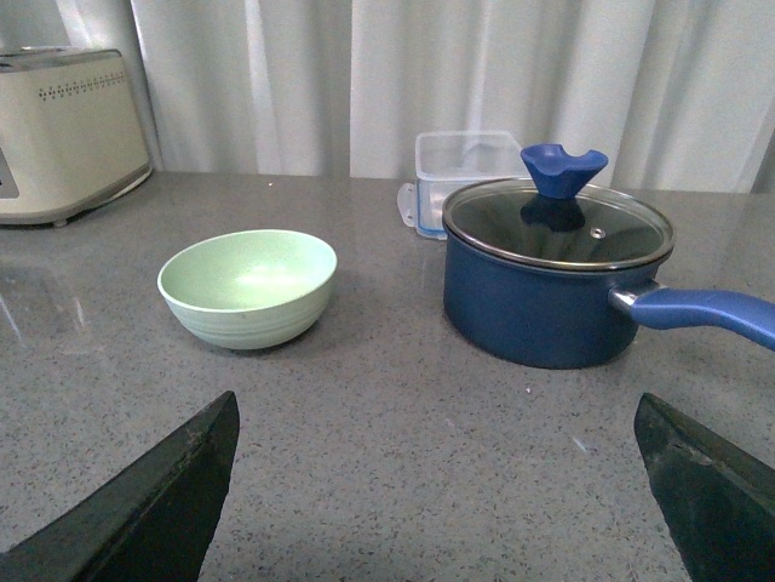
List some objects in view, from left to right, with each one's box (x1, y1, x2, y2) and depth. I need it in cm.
- beige toaster: [0, 47, 151, 226], 57.6 cm
- light green bowl: [157, 230, 337, 349], 42.6 cm
- clear plastic container: [398, 131, 529, 239], 73.1 cm
- blue pot with lid: [442, 144, 775, 369], 30.2 cm

